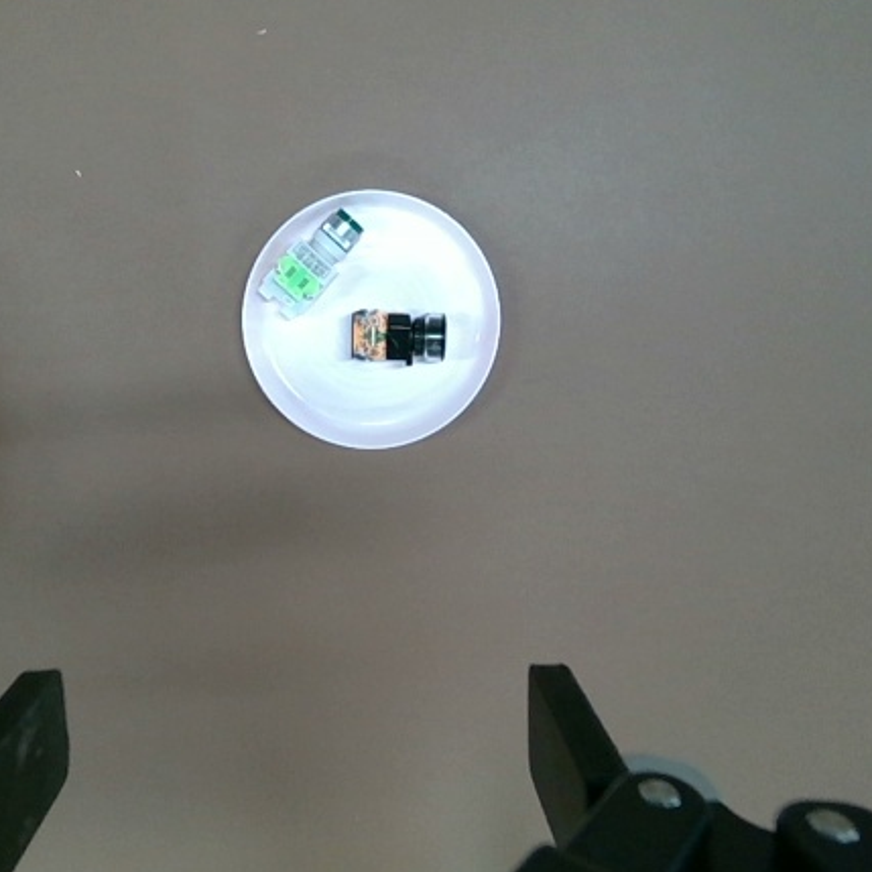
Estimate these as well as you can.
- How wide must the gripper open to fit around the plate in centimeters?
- 18 cm
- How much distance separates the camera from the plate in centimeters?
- 57 cm
